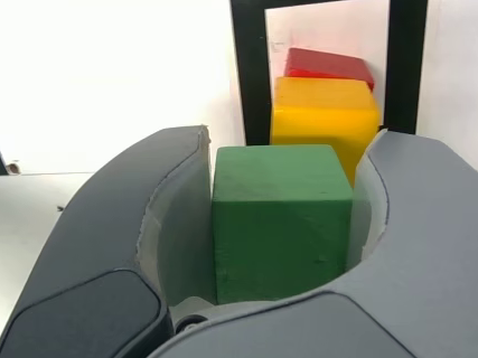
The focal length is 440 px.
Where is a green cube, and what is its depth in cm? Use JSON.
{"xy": [282, 220], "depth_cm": 11.9}
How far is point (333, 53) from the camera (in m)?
0.232
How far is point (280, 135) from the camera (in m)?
0.173
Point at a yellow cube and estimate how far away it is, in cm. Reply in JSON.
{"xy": [325, 119], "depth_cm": 16.9}
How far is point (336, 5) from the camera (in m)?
0.220
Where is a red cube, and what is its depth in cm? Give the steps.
Location: (331, 66)
Opposite edges: (287, 60), (372, 76)
Apparent span = √((372 - 287)² + (76 - 60)²) = 86 px
Actual span ≈ 4.2 cm
Distance from the camera = focal length × actual span / apparent span = 440 × 4.2 / 86 = 21.5 cm
